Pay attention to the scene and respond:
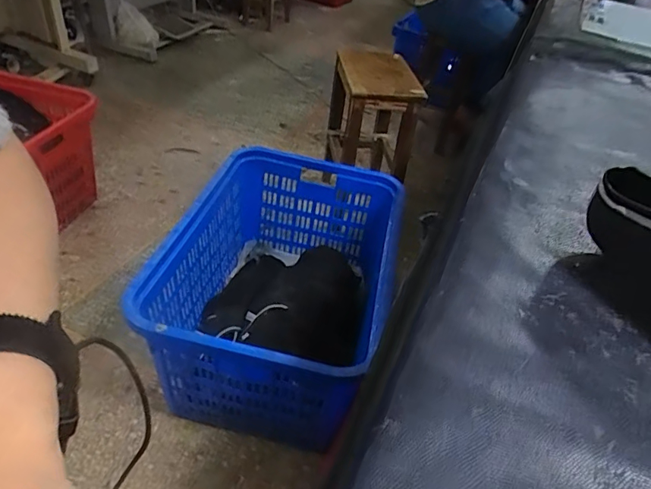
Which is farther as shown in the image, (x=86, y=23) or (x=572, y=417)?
(x=86, y=23)

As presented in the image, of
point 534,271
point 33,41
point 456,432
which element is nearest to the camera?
point 456,432

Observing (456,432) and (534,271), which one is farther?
(534,271)

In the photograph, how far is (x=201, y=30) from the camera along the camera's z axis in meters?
2.61

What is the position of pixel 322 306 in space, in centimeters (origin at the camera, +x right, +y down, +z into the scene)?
(-0.8, 13.7, 104.3)

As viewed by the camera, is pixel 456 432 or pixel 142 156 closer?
pixel 456 432

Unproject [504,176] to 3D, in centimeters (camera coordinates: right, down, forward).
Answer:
(18.9, -7.2, 49.5)

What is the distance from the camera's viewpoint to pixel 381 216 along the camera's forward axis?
1238mm

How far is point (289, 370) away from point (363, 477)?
0.52m

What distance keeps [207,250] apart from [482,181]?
0.76 m

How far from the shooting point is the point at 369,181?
1209 mm

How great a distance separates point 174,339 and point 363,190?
655 mm

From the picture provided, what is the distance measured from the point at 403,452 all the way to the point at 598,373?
0.14 metres

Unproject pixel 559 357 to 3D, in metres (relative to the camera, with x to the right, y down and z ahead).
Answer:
(0.154, 0.074, 0.308)

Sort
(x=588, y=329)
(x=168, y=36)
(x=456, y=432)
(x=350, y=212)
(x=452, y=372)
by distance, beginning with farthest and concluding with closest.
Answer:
(x=168, y=36) > (x=350, y=212) > (x=588, y=329) > (x=452, y=372) > (x=456, y=432)

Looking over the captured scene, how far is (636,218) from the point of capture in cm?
34.1

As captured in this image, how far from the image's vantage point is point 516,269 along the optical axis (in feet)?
1.22

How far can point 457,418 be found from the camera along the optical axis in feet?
0.86

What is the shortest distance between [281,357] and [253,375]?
4.26 inches

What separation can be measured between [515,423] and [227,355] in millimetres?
577

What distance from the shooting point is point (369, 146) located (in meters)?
1.68

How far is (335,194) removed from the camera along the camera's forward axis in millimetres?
1267

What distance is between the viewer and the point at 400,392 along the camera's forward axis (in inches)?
11.05
